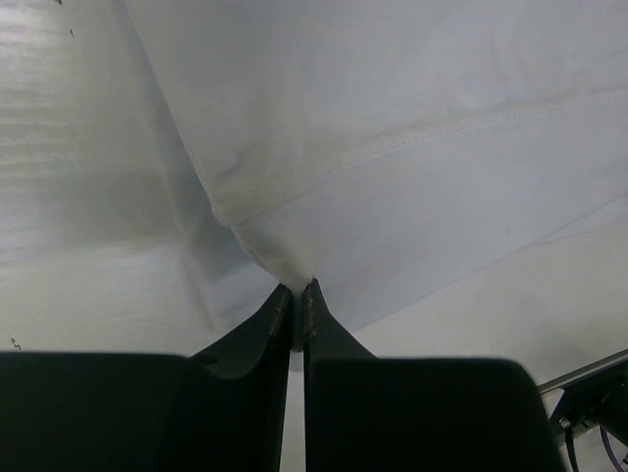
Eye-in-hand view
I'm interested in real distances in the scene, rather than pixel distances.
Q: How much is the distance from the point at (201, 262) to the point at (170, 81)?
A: 74 mm
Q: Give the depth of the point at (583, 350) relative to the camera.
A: 400 mm
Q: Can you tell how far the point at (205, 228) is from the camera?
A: 166 mm
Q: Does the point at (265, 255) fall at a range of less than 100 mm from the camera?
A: no
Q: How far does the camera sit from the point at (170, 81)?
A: 137 mm
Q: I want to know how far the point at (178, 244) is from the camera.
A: 163 mm
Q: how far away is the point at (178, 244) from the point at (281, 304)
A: 71 mm
